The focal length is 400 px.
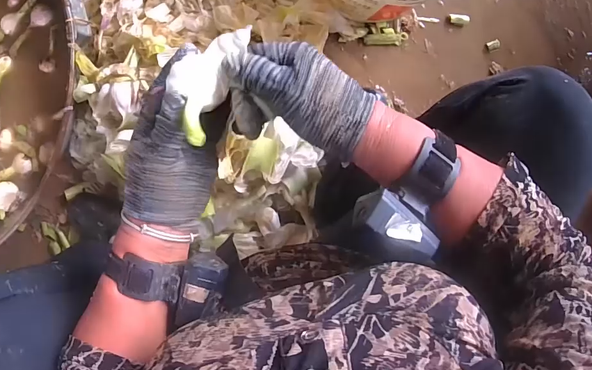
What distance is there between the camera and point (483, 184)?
27.9cm

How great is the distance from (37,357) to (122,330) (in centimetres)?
11.0

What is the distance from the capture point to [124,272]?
0.975 ft

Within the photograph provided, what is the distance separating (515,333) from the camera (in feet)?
0.800

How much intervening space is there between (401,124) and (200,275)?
7.63 inches

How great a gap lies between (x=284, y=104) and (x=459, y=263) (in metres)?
0.186

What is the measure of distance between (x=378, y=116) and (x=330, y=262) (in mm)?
144

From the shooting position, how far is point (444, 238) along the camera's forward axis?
0.292 metres

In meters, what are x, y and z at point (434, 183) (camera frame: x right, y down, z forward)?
(0.104, -0.001, 0.279)

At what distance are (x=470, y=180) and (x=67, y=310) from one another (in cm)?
40.1

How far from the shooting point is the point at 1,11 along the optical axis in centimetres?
51.9

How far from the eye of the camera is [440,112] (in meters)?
0.395

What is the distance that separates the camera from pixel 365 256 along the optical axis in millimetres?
370

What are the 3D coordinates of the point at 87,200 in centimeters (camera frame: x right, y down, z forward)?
(-36.3, 2.6, 62.3)

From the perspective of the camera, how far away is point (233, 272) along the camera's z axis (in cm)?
35.9

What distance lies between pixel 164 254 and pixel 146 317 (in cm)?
6.0

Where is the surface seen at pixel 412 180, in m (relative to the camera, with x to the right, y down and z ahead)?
(0.087, -0.004, 0.283)

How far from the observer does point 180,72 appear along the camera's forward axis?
11.04 inches
